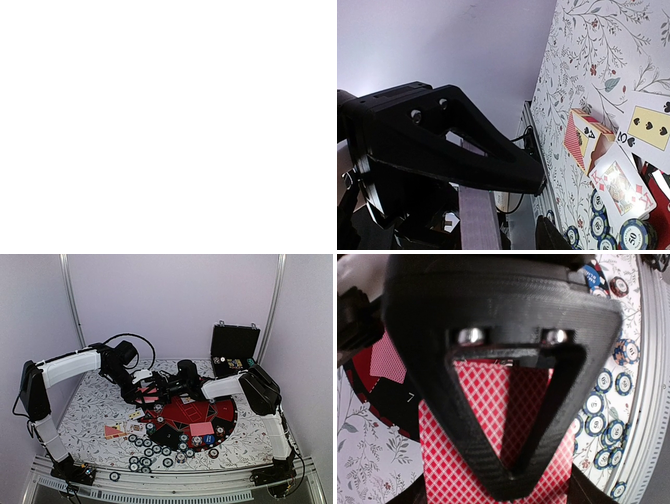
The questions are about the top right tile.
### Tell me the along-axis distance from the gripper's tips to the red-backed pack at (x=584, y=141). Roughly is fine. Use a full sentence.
The forward distance from the fingertips along the tool axis to the red-backed pack at (x=584, y=141) is 6 inches.

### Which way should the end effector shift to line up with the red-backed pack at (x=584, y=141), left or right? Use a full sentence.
To bring the tool in line with the red-backed pack at (x=584, y=141), nudge it right.

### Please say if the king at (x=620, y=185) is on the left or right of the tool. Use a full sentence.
From the hand's current position, the king at (x=620, y=185) is to the right.

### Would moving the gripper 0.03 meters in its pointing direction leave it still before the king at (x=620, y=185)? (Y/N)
Y.

